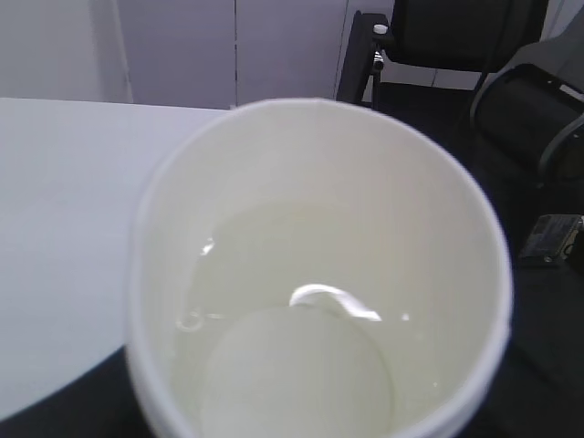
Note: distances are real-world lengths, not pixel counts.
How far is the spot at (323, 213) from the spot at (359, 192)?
~1.3 cm
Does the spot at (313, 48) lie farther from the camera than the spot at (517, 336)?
Yes
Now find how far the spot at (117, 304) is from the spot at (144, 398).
~33.2 cm
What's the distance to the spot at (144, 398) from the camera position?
~7.2 cm
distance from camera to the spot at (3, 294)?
~37.6 cm
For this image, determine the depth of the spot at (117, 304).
~37.6 cm
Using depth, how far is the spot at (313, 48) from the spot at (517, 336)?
~155.5 cm
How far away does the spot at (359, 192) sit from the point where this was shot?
~11.8 cm
